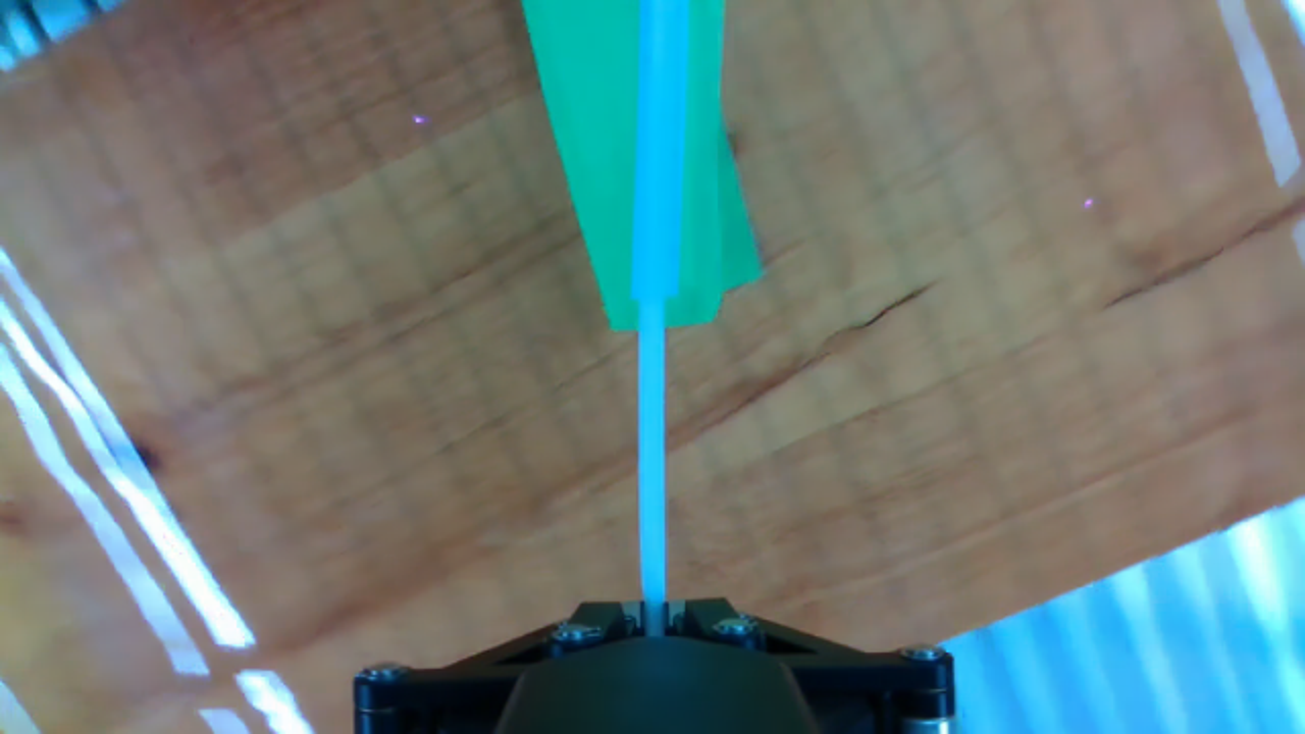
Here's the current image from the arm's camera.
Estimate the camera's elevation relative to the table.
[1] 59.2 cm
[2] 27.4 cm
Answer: 1
